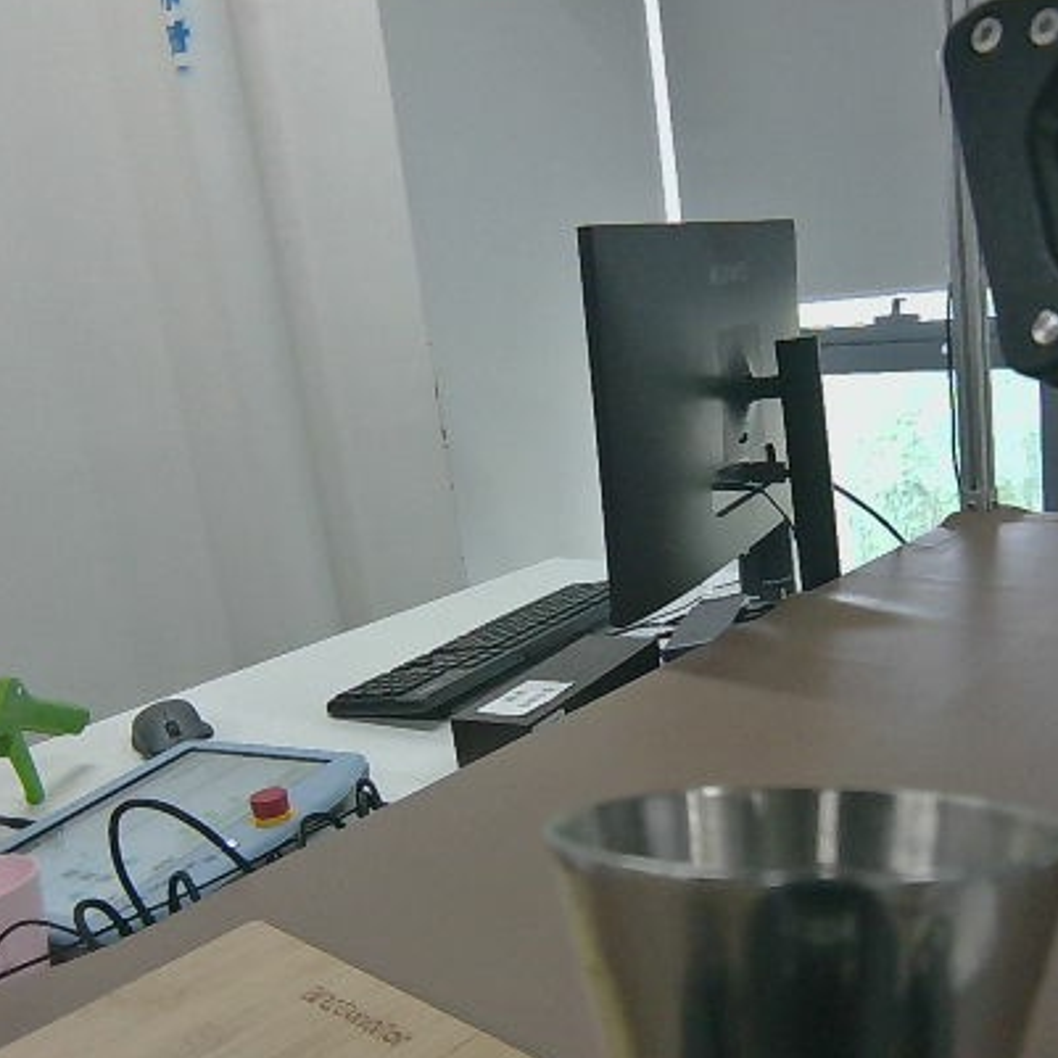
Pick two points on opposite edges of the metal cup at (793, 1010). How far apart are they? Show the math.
Physical span ≈ 6.4 cm
Edge pixels: (597, 1010), (1027, 1010)
Apparent span = 1027 - 597 = 430 px
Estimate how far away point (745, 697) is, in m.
0.895
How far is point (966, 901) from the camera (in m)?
0.148
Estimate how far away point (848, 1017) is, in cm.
18.9
